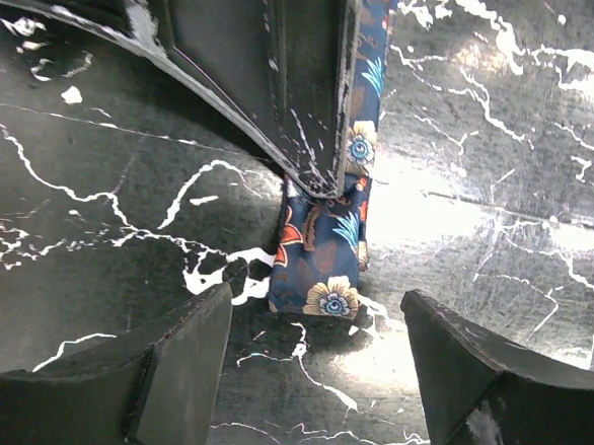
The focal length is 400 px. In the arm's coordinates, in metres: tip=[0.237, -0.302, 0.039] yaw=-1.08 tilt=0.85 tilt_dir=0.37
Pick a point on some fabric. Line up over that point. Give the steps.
Fabric: at (320, 258)
Spot straight below the gripper: (317, 293)
Error right in the picture: about 0.001 m
Error up in the picture: about 0.015 m
Picture right, in the arm's axes = (cos(yaw), sin(yaw)) = (cos(-1.08), sin(-1.08)) = (0.471, -0.882)
Picture up, in the arm's axes = (-sin(yaw), cos(yaw)) = (0.882, 0.471)
Move = error right * picture right + error up * picture up = 0.001 * (0.471, -0.882) + 0.015 * (0.882, 0.471) = (0.014, 0.006) m
Target = tip + move = (0.237, -0.302) + (0.014, 0.006) = (0.251, -0.296) m
Distance to move = sqrt(0.014^2 + 0.006^2) = 0.015 m
Lined up before moving (within 0.02 m)? 0.015 < 0.02, so yes
